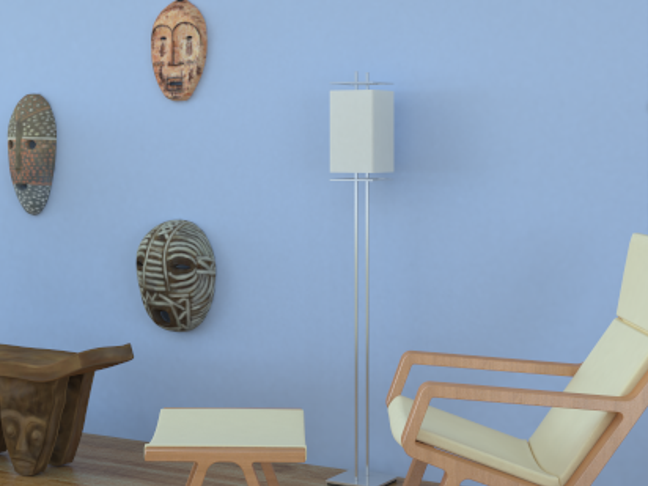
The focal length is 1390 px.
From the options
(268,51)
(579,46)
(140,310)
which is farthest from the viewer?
(140,310)

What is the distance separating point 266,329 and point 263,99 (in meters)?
0.91

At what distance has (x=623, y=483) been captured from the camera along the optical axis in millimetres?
4950

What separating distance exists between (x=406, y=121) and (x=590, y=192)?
745 millimetres

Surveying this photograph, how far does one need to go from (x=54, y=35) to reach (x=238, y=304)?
147cm

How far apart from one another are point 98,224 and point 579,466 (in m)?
2.71

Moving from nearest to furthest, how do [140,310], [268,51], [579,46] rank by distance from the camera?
1. [579,46]
2. [268,51]
3. [140,310]

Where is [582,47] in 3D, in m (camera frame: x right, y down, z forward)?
(0.90, -0.68, 4.91)

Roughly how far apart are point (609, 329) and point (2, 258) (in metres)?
2.98

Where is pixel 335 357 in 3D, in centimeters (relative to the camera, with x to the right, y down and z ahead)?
(4, 44, 545)

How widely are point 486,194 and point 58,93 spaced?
2.03 m

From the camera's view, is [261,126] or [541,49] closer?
[541,49]

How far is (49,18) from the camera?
6.02m

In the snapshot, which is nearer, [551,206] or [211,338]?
[551,206]

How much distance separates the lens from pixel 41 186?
238 inches

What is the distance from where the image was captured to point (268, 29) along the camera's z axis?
5500 millimetres

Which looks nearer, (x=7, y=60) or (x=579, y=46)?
(x=579, y=46)

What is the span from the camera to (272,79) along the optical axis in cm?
551

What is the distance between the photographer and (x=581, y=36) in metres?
4.91

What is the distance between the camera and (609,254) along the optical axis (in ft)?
16.1

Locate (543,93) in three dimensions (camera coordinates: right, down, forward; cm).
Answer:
(77, -53, 499)

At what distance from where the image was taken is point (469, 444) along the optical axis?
4087 mm

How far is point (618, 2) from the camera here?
15.9 ft
